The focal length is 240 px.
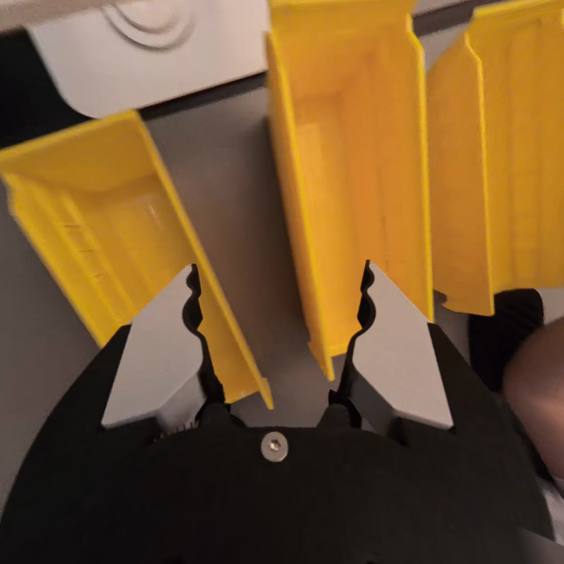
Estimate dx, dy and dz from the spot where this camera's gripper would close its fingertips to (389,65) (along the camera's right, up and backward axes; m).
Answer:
(0.088, 0.161, -0.040)

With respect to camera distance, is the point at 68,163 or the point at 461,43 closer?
the point at 68,163

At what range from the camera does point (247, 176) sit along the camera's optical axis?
282mm

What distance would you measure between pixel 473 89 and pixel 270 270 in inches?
10.33

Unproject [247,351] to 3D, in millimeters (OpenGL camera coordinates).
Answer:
(-33, -67, -227)

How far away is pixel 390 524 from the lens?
0.132 feet

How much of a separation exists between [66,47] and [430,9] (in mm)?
397

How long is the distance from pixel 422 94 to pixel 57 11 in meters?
0.228

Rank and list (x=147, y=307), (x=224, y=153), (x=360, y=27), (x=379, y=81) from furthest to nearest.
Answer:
(x=224, y=153), (x=379, y=81), (x=360, y=27), (x=147, y=307)

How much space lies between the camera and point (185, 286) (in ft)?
0.352

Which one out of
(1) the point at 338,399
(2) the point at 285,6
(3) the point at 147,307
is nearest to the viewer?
(3) the point at 147,307

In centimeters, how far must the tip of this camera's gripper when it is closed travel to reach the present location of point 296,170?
6.9

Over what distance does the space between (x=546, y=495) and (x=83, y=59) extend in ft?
2.745

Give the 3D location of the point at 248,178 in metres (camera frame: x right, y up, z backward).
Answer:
(-0.040, 0.124, -0.283)

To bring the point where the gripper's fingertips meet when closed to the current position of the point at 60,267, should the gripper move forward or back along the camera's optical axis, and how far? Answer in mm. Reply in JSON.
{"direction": "forward", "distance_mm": 29}

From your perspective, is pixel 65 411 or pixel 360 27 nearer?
pixel 65 411

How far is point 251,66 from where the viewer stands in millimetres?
258

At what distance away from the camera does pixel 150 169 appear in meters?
0.253

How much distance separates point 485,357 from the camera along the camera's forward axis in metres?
0.389

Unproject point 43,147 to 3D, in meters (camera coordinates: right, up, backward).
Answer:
(-0.163, 0.093, -0.162)

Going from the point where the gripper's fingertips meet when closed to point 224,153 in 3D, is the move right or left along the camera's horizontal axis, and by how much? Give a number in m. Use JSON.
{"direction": "left", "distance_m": 0.066}

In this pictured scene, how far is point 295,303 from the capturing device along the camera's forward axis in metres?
0.326

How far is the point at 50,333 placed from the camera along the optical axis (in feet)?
0.916

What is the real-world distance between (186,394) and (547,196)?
1.303ft

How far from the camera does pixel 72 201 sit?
216 millimetres

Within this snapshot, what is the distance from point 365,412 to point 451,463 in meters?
0.022

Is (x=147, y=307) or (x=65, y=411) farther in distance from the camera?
(x=147, y=307)
